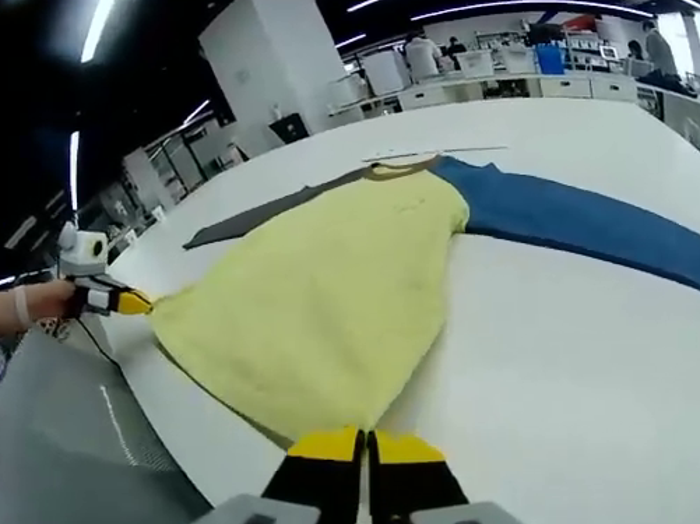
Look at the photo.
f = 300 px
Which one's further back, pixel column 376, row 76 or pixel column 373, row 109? Pixel column 373, row 109.
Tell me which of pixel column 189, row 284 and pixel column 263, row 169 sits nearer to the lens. Pixel column 189, row 284.
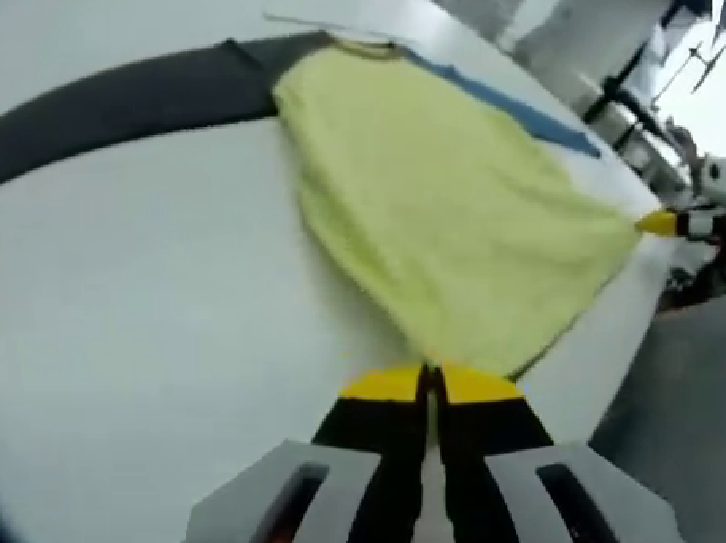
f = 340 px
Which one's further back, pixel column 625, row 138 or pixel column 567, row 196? Pixel column 625, row 138.
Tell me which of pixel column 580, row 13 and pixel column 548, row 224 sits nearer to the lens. Pixel column 548, row 224.
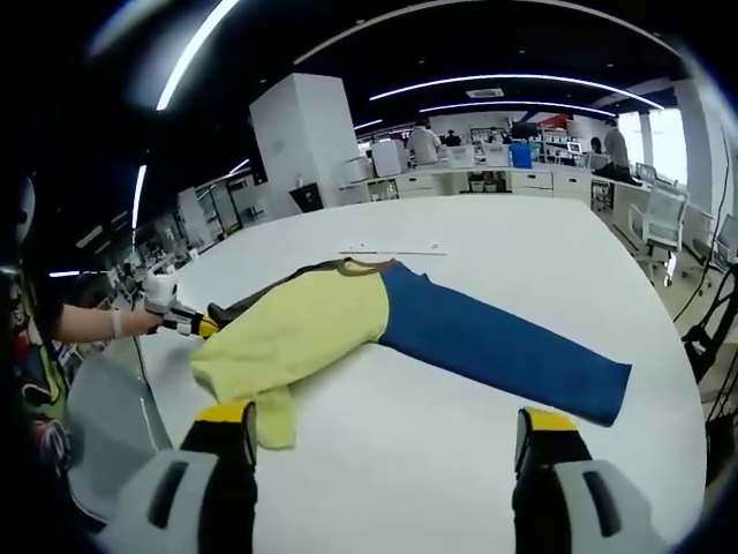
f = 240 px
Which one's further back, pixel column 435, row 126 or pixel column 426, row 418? Pixel column 435, row 126.
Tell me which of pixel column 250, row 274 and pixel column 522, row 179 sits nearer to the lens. Pixel column 250, row 274.
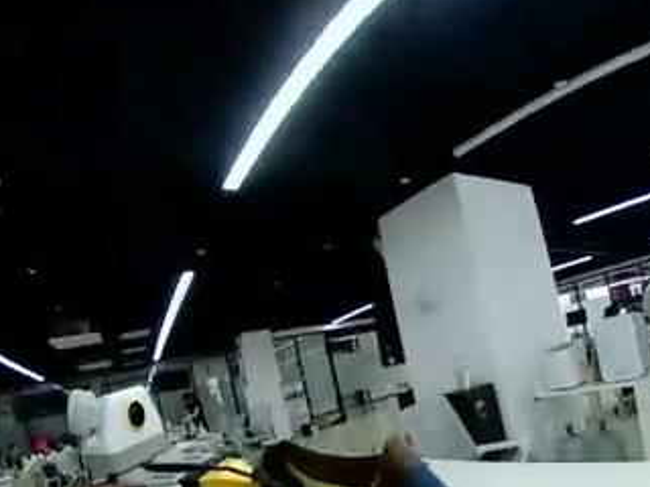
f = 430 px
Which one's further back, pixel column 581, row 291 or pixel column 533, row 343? Pixel column 581, row 291.
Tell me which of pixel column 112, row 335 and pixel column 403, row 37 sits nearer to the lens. Pixel column 403, row 37.
